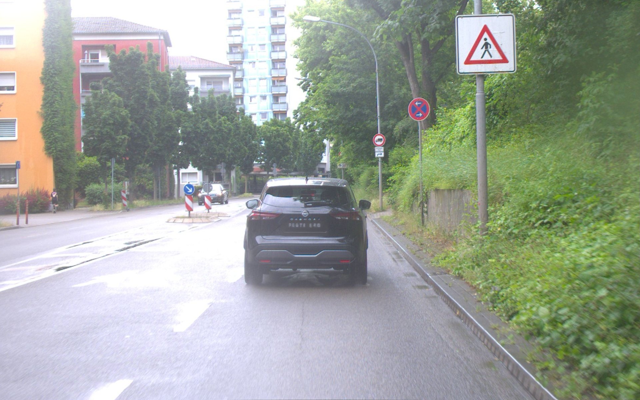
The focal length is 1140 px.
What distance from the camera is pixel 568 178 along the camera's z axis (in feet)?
45.4

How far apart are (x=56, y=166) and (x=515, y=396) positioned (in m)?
63.7

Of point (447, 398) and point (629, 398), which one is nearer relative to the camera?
point (629, 398)

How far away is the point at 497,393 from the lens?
27.7ft

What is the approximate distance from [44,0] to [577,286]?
65.2m

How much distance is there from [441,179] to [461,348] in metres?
16.9

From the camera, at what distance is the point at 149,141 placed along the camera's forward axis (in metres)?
78.8

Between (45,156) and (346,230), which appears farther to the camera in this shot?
(45,156)

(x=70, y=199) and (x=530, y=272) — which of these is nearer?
(x=530, y=272)

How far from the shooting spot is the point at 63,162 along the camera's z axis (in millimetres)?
69645

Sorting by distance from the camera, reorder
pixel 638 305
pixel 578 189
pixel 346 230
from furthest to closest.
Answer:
pixel 346 230 > pixel 578 189 > pixel 638 305

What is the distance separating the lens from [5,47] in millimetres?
69161

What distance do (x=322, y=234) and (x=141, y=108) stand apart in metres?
64.3

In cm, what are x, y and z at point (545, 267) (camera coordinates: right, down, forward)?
(197, 59, 1004)

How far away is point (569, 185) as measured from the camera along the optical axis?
45.3 feet

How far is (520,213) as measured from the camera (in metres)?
14.4

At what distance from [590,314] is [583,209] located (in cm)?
553

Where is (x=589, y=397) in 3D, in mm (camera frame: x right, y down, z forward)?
(1651, 1202, 7015)

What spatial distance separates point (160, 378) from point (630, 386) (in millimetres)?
4015

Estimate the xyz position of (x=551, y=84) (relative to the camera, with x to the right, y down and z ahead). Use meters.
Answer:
(4.13, -2.04, 20.38)

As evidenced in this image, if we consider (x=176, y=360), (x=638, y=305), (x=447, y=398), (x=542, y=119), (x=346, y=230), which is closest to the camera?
(x=638, y=305)

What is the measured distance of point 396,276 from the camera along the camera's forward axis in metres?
18.5

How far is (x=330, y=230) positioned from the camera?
15.9 metres
